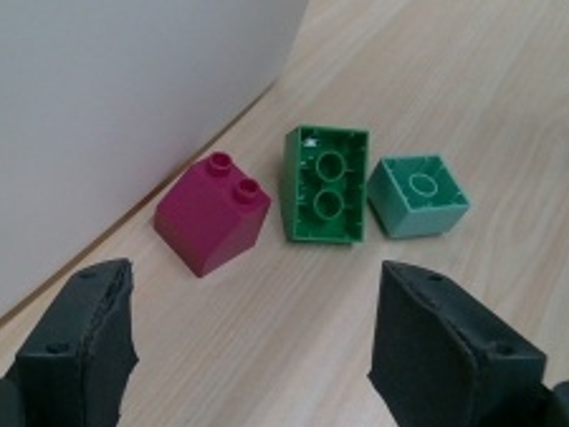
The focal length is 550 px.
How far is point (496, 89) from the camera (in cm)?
33.3
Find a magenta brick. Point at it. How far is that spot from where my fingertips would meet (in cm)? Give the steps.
Where the fingertips would meet: at (256, 314), depth ≈ 11.4 cm
Magenta brick: at (213, 213), depth ≈ 21.0 cm
Ahead = object depth - fingertip depth = 21.0 - 11.4 = 9.6 cm
Right of the fingertips ≈ -0.8 cm
Down from the fingertips ≈ -3.2 cm
Straight-line distance = sqrt(ahead^2 + right^2 + down^2) = sqrt(9.6^2 + (-0.8)^2 + (-3.2)^2) = 10.2 cm
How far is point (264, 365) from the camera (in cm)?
20.5
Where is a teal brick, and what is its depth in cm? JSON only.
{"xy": [418, 195], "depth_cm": 23.9}
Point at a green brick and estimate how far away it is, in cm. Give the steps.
Pixel: (327, 183)
Edge pixels: (320, 244), (327, 128)
Apparent span = sqrt((327 - 320)^2 + (244 - 128)^2) = 116 px
Actual span ≈ 5.0 cm
Depth = focal length * actual span / apparent span = 550 * 5.0 / 116 = 23.7 cm
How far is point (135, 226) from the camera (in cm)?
23.1
